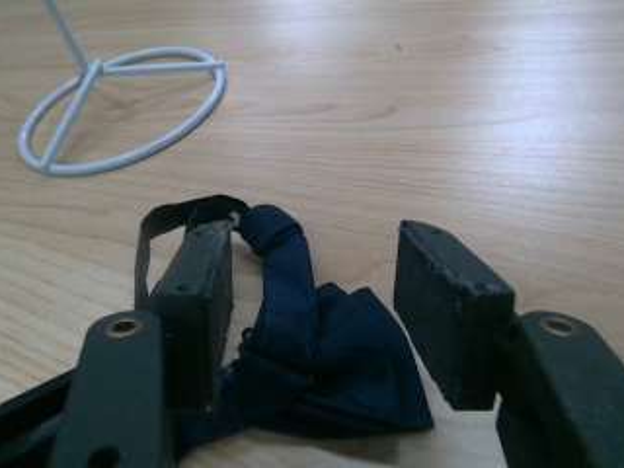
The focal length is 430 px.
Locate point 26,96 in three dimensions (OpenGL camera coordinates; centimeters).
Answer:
(-21.6, 10.4, -30.4)

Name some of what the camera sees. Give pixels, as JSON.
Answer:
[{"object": "white wire stand", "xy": [117, 108]}, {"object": "dark blue bow tie", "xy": [312, 351]}]

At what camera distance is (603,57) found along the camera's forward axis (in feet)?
0.725

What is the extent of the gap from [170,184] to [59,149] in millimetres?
95

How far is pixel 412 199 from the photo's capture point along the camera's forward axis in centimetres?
17.6

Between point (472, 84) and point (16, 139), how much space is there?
0.278m

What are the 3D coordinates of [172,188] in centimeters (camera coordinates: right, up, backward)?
(-6.9, 2.3, -20.5)

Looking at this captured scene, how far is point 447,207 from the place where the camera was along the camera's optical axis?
0.171 m

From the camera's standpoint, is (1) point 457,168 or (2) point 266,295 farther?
(1) point 457,168

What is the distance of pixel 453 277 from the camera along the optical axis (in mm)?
78

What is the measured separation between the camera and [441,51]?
0.818 feet

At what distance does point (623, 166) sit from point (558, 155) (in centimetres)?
2.2

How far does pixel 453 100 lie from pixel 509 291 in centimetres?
16.8

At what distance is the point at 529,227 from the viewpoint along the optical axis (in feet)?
0.524

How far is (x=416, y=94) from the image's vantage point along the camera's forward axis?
22.5 centimetres

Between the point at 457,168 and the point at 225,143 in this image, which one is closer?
the point at 457,168

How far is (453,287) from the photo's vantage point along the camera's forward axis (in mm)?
76
